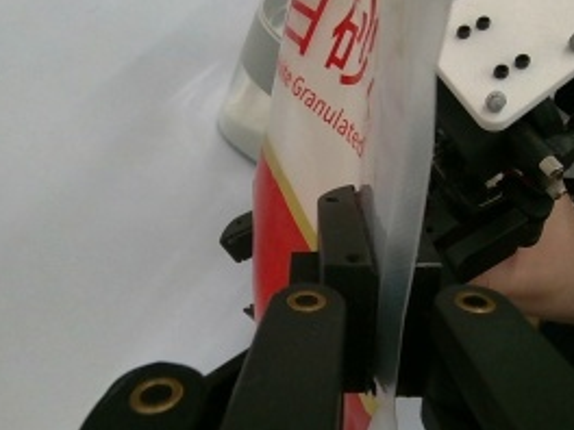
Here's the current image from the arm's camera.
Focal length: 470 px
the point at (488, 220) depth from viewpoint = 17.7 cm
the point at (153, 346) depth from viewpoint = 25.4 cm
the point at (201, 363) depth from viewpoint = 25.8 cm
